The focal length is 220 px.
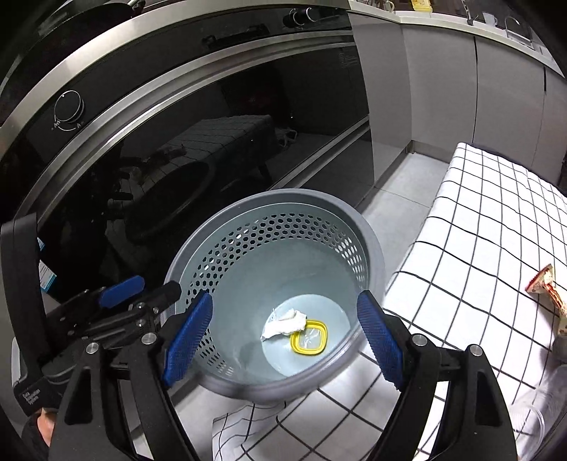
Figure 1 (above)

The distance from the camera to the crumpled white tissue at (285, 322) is 417 millimetres.
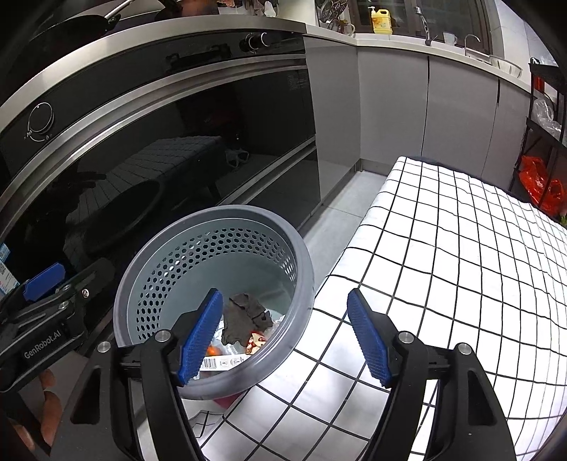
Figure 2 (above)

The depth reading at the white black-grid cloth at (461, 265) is 209 millimetres.
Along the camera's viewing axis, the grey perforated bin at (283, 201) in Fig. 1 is 306 millimetres out.
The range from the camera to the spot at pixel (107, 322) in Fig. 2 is 291 millimetres.
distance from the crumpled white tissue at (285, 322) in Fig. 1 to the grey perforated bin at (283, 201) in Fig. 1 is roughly 247 millimetres
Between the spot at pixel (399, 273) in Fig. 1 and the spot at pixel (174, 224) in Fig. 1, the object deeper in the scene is the spot at pixel (174, 224) in Fig. 1.
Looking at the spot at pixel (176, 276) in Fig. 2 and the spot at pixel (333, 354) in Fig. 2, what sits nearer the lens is the spot at pixel (333, 354) in Fig. 2.
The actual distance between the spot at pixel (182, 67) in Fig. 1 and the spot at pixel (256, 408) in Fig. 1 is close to 484 millimetres.
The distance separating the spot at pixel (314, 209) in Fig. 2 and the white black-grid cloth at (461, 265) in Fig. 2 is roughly 689 millimetres.
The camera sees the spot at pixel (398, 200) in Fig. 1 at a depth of 828 millimetres.
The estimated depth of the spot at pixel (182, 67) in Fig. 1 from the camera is 212 millimetres.
